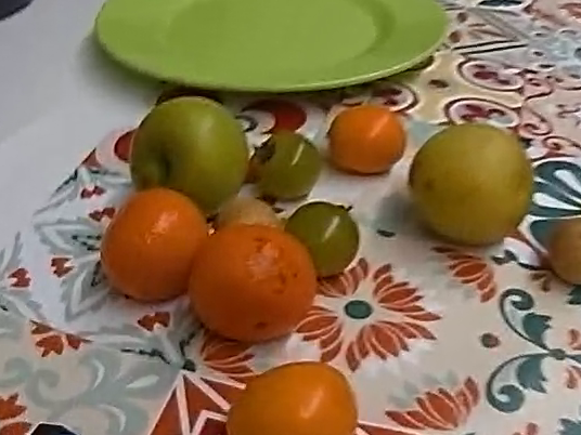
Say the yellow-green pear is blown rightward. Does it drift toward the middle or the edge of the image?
the edge
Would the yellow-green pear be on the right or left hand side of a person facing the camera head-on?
left
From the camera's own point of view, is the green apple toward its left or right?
left
